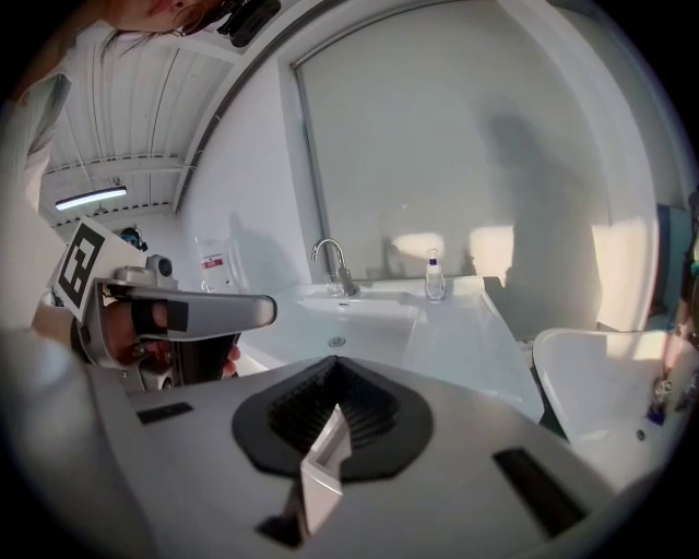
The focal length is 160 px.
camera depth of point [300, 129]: 770 millimeters
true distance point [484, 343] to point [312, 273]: 771 millimeters
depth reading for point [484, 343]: 240 millimeters
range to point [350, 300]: 625 millimeters
